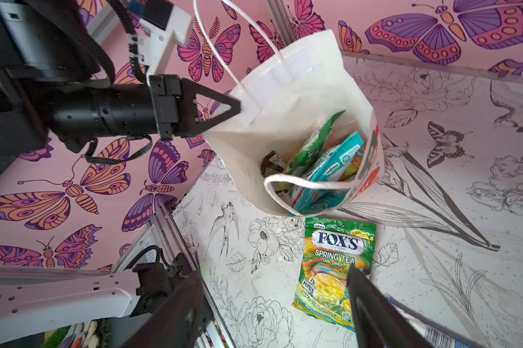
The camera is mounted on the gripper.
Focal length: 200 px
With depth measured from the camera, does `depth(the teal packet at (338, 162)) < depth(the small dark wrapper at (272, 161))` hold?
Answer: yes
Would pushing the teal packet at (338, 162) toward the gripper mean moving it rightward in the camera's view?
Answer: no
